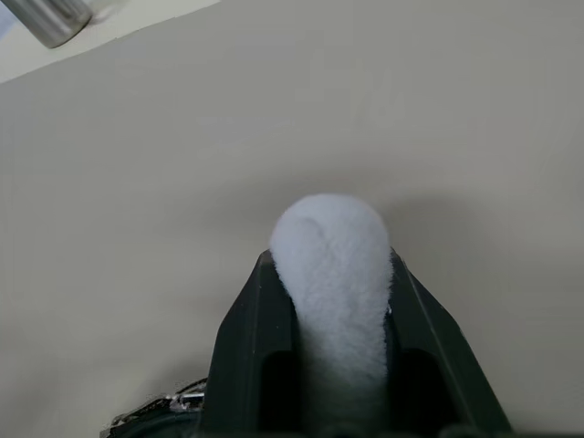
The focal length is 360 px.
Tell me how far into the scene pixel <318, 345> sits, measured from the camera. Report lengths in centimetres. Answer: It's about 6.2 centimetres away.
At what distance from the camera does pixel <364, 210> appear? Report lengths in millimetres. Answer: Around 75 millimetres.
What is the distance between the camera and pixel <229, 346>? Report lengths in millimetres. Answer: The camera is 61 millimetres from pixel <229, 346>.
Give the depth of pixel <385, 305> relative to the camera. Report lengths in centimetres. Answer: It's roughly 6.5 centimetres from the lens.
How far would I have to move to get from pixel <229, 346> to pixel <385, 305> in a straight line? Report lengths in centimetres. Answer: That's roughly 2.9 centimetres.
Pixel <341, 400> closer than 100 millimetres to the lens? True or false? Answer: true
